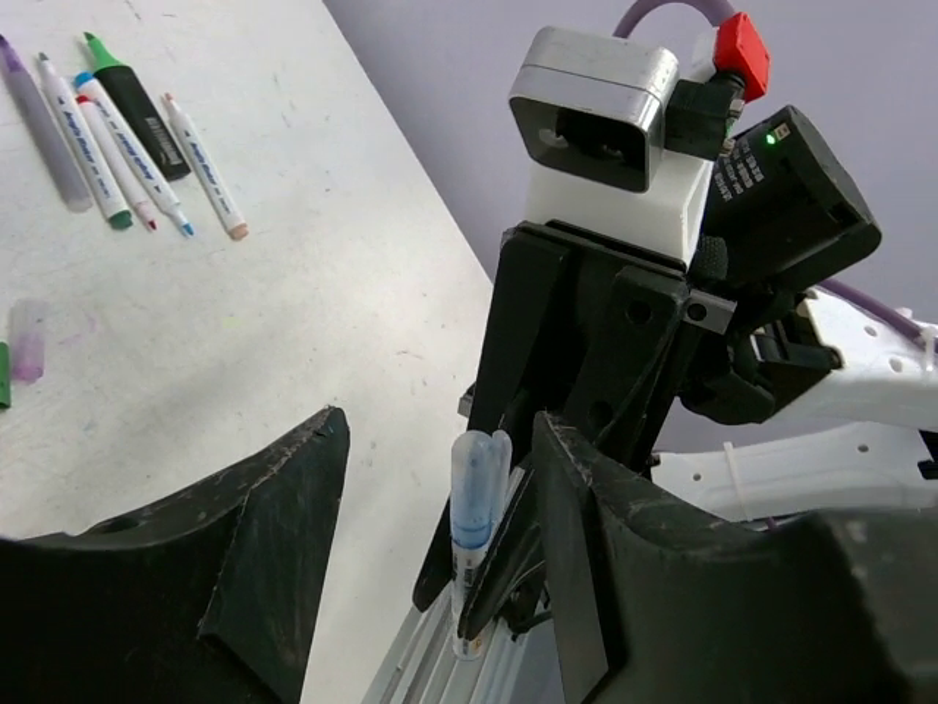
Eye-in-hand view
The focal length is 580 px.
The white pen at [210, 176]: still ahead of the fingertips after they advance 60 centimetres in the direction they face? Nope
You're trying to reach the white pen at [210, 176]. Move left or right? left
Gripper needs to go left or right to reach the green cap at [103, 57]? left
How far should I advance the hand so its fingertips are level with the green cap at [103, 57] (centimetres)? 29.4
